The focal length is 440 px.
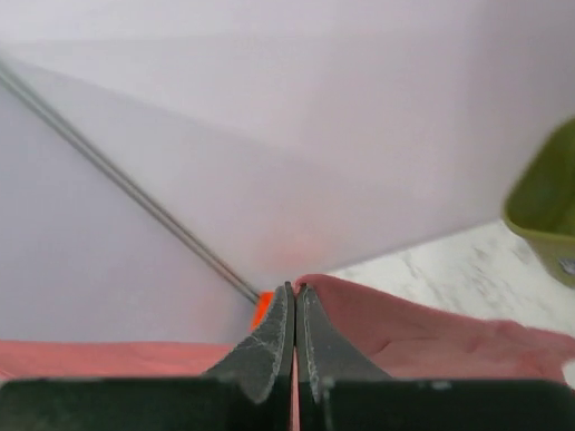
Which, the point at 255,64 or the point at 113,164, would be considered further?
the point at 113,164

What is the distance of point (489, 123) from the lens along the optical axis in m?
0.763

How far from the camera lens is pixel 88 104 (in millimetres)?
987

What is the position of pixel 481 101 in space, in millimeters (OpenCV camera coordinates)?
(334, -195, 743)

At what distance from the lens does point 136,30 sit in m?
0.829

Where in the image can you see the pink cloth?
[427, 335]

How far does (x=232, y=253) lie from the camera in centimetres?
122.8

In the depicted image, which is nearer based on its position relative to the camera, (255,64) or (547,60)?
(547,60)

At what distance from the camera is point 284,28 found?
0.750 m

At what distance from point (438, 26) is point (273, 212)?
0.553 m

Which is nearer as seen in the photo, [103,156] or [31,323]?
[31,323]

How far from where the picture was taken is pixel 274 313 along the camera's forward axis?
0.115 m

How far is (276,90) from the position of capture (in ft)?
2.743

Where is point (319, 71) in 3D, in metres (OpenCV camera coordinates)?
(0.057, -0.256, 0.786)

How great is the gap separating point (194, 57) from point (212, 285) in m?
0.641

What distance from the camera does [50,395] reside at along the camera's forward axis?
0.110ft

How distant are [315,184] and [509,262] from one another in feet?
1.391

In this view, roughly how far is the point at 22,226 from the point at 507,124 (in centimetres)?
96.8
